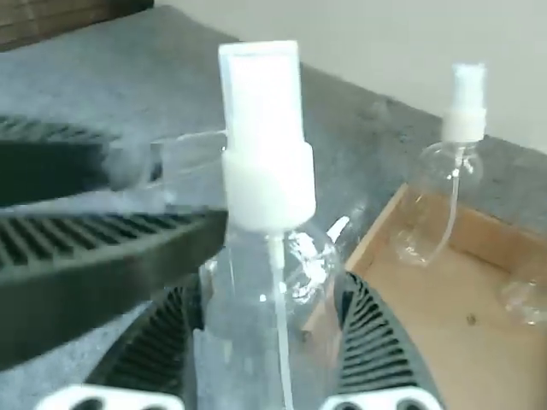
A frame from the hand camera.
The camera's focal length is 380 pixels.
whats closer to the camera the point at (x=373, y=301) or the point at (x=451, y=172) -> point at (x=373, y=301)
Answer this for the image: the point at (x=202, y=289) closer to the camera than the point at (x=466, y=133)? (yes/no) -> yes
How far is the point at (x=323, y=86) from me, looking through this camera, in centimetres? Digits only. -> 47.9
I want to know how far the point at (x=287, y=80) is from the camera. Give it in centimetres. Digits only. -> 9.3
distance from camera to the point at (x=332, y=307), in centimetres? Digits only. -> 11.5
